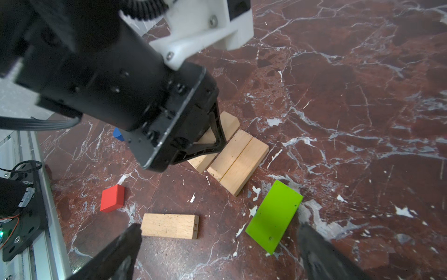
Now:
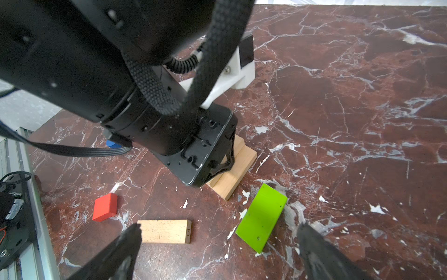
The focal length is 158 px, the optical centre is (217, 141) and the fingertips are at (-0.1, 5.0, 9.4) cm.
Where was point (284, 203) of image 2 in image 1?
[299, 201]
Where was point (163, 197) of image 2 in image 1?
[170, 190]
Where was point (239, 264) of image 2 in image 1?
[248, 262]
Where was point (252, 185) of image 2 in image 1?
[263, 181]
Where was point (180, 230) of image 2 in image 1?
[187, 226]
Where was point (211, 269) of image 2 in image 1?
[219, 267]
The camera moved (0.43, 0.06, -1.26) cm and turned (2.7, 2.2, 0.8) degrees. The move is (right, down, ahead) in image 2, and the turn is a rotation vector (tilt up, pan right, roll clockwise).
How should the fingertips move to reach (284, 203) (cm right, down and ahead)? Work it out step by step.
Same point in image 1: (299, 201)
Lens distortion: small
Without the rotation = (299, 201) rotated by (-2.7, -2.2, -0.8) degrees = (294, 207)
Disparity in x = 294 − 284 = 10 px
Pixels from centre = 294 − 217 = 77 px
Depth = (focal length × move right − pixels from centre × move ahead) / disparity = (158 × 0.43 − 77 × (-1.26)) / 10 = (67.94 − (-97.02)) / 10 = 164.96 / 10 = 16.5 cm
Right of the camera ≈ 7.0 cm
Down from the camera ≈ 6.1 cm
Offset = (right, down, depth) − fingertips = (7.0, 6.1, 16.5) − (-0.1, 5.0, 9.4) = (7.1, 1.1, 7.1) cm
Between the fingers? no
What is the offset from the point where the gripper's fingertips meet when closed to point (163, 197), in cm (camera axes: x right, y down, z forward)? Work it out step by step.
Same point in image 1: (170, 190)
Lens distortion: small
Without the rotation = (170, 190) rotated by (-2.7, -2.2, -0.8) degrees = (163, 200)
Disparity in y = 200 − 197 = 3 px, too small to triangulate
Estimated depth ≈ 24.2 cm
Right of the camera ≈ -8.3 cm
Down from the camera ≈ 8.0 cm
Offset = (right, down, depth) − fingertips = (-8.3, 8.0, 24.2) − (-0.1, 5.0, 9.4) = (-8.2, 3.0, 14.8) cm
Between the fingers? no
